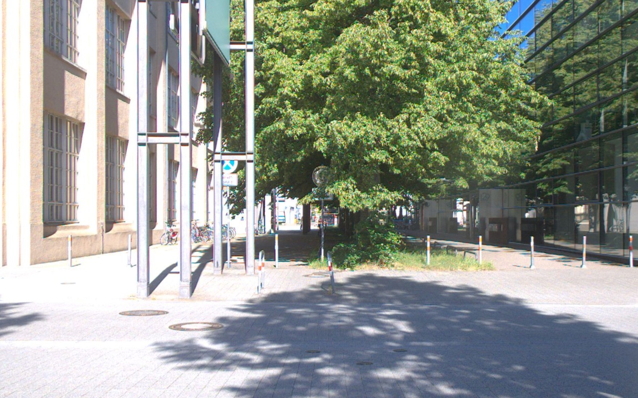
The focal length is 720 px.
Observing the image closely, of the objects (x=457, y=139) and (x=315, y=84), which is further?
(x=457, y=139)

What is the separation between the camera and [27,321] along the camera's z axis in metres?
11.0

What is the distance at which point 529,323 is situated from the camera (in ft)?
36.2

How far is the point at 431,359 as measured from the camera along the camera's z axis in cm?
800

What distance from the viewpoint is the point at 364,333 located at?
9.99 metres

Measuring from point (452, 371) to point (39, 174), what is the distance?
17882 millimetres

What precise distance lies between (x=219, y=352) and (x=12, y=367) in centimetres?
218

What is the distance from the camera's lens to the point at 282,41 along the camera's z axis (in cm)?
1945

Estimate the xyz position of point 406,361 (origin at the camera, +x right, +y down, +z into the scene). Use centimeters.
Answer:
(97, 174, 801)

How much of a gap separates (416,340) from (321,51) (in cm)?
1085

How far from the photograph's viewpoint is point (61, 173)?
25.5 meters

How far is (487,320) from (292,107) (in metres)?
9.61

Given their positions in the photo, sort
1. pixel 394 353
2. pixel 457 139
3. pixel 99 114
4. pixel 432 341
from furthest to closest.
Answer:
pixel 99 114 → pixel 457 139 → pixel 432 341 → pixel 394 353

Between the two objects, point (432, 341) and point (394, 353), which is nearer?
point (394, 353)

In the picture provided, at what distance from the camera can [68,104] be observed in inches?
1004

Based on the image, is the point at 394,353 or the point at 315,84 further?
the point at 315,84

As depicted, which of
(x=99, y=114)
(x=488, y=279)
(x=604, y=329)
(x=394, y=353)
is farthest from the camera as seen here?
(x=99, y=114)

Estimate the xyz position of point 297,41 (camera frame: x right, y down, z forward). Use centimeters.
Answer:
(-56, -397, 1918)

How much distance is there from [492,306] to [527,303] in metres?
1.28

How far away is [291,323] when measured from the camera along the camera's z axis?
35.1 feet

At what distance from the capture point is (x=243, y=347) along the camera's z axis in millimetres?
9099

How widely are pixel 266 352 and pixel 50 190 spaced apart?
1807 centimetres

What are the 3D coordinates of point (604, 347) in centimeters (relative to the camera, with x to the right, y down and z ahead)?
(359, 179, 885)
